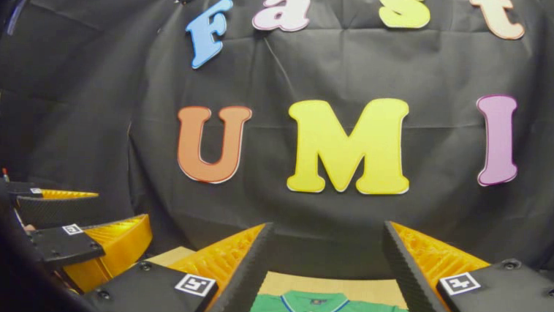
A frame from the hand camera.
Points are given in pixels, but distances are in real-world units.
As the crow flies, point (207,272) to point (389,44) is 81.3 centimeters.
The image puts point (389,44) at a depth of 61.9 centimeters.
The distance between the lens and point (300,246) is 68.3 centimeters.
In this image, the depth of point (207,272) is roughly 9.6 centimeters.
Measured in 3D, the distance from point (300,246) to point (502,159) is 70.1 centimeters.
